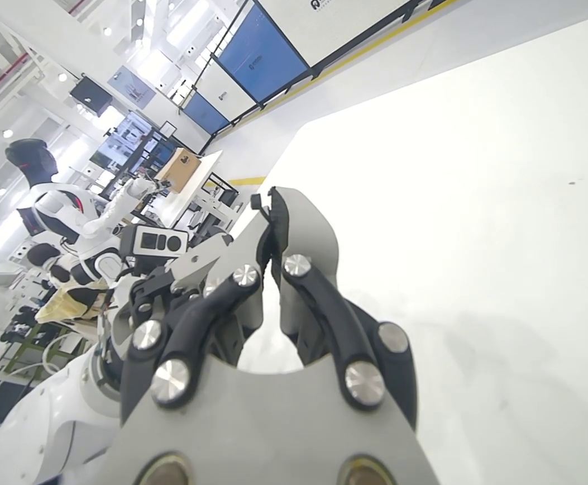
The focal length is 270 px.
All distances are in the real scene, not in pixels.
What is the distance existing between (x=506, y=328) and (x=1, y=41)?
7083 millimetres

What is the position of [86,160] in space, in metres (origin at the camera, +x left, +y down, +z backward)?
(4.225, -1.696, -4.645)

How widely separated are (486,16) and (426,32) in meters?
0.409

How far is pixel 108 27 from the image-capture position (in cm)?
400.9

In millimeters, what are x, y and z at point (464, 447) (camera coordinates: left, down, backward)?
(-113, 134, -194)

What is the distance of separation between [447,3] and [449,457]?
248.4cm

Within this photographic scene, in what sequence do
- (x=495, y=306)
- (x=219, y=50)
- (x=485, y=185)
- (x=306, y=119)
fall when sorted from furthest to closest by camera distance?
1. (x=219, y=50)
2. (x=306, y=119)
3. (x=485, y=185)
4. (x=495, y=306)

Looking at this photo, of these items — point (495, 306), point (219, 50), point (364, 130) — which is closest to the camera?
point (495, 306)

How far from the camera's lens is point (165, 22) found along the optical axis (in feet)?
13.510

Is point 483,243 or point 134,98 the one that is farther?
point 134,98

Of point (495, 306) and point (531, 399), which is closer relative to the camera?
point (531, 399)

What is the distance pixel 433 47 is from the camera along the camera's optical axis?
1501 mm

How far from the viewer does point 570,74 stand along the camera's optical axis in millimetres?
251

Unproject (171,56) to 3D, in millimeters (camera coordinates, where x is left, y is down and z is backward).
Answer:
(2421, -3731, -4390)

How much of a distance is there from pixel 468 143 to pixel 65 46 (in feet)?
19.954

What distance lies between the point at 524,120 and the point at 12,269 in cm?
680.0

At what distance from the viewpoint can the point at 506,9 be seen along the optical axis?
122.1 centimetres

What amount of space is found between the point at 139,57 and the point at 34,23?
1.532 meters

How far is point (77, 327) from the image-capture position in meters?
2.418

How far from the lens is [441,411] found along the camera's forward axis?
21.1 centimetres

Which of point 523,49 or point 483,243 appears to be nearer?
point 483,243

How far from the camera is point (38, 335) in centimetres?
359.0

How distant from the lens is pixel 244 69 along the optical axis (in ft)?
10.509
